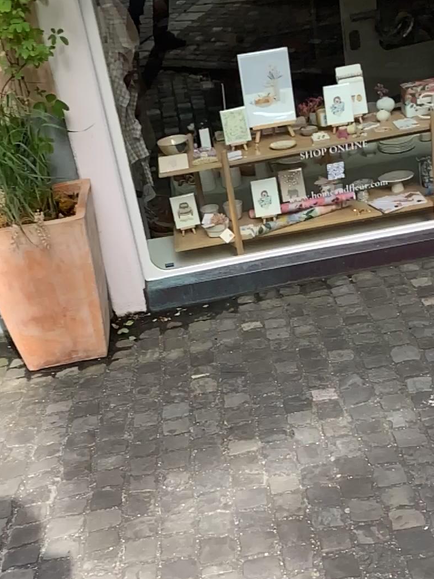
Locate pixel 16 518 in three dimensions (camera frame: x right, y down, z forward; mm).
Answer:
(-585, 668, 2583)

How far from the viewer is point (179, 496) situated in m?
2.54

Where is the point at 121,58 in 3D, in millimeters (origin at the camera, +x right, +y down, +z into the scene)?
(-502, -1214, 4757)

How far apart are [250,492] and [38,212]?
4.58 feet

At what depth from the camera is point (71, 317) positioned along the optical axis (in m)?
3.40

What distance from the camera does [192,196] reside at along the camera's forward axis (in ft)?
13.9

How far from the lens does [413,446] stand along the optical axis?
2.62 meters

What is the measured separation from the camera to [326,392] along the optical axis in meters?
2.98

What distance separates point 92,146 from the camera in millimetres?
4210

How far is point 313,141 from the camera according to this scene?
3.99 metres

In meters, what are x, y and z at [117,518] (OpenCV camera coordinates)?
(-0.28, 0.65, 2.49)

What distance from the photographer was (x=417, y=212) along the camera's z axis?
406cm

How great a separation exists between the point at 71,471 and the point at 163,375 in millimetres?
637

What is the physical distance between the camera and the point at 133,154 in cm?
463

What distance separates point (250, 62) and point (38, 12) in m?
1.08
